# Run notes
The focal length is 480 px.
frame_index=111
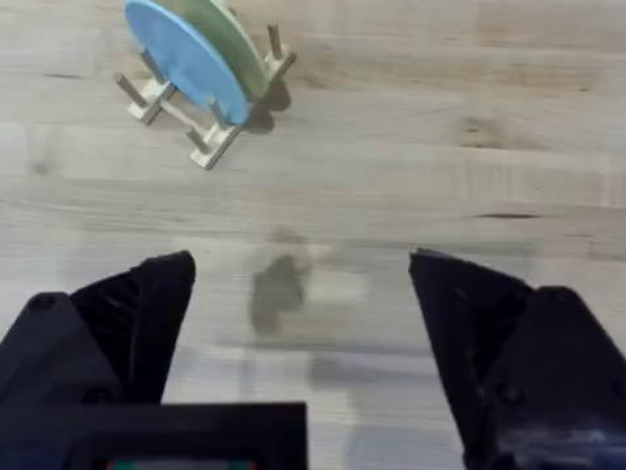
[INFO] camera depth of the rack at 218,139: 39.8 centimeters
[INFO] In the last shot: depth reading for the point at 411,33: 42.4 centimeters
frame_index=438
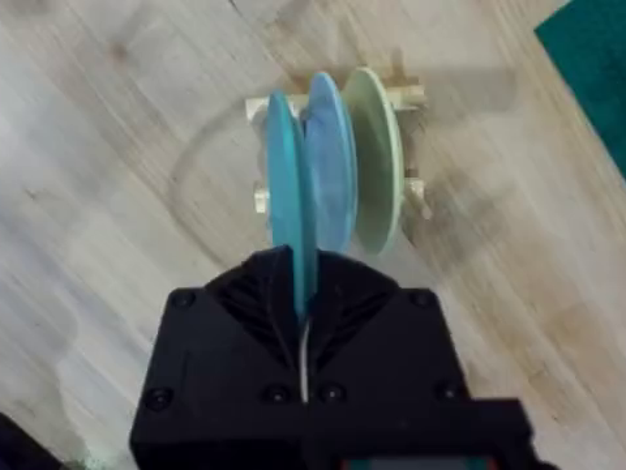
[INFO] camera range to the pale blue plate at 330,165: 26.8 centimeters
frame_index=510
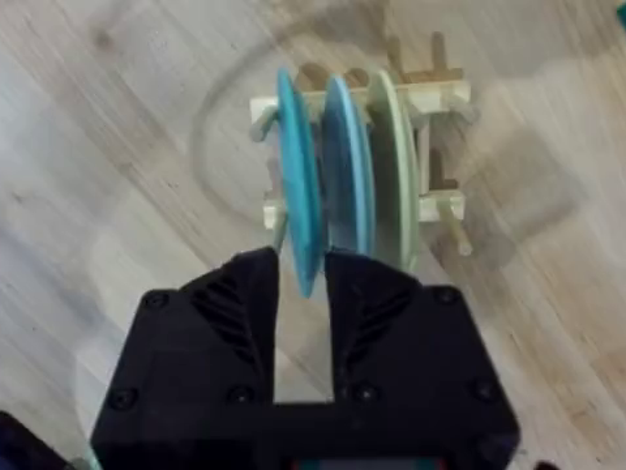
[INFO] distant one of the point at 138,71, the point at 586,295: the point at 586,295
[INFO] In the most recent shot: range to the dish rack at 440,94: 27.3 centimeters
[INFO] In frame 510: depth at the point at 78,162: 31.5 centimeters
